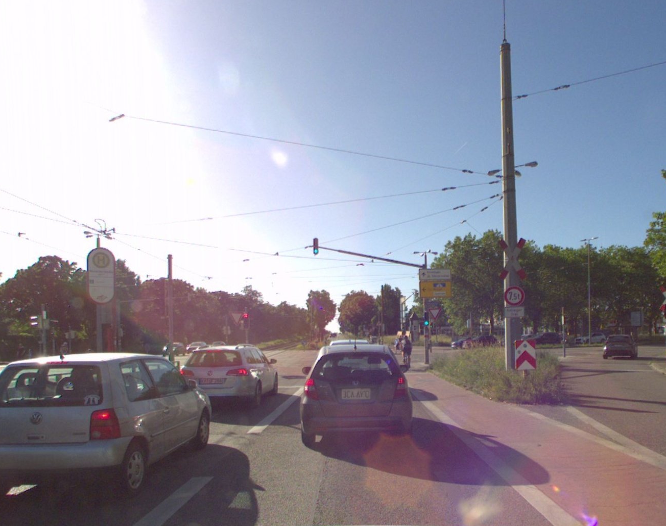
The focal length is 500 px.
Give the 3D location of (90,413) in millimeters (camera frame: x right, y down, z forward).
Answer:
(-2318, 1431, 4699)

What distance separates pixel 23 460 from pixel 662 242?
182 feet

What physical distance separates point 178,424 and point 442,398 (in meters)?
8.43

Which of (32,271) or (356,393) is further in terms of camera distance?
(32,271)

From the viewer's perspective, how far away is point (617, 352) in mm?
30309

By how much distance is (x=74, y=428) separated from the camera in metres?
4.63

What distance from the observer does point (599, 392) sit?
13.1 meters

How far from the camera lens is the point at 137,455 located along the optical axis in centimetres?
495

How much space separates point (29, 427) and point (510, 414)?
27.3 ft

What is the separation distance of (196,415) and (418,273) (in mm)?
24054

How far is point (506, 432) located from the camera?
25.2ft

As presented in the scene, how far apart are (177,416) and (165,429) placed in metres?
0.34

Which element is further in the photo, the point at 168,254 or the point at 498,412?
the point at 168,254

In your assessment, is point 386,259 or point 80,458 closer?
point 80,458

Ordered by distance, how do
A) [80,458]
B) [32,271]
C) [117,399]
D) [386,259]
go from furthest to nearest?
[32,271], [386,259], [117,399], [80,458]

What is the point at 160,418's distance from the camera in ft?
17.7

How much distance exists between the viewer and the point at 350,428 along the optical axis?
6680 mm

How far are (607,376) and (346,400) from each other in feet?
51.2

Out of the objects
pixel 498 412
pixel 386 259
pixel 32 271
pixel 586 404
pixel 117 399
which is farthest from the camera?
pixel 32 271

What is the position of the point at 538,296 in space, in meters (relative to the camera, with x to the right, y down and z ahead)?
(30.77, 5.02, 72.73)

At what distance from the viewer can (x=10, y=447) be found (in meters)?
4.56

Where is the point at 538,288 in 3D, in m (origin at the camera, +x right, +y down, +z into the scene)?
(30.89, 3.84, 73.35)

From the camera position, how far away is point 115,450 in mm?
4613
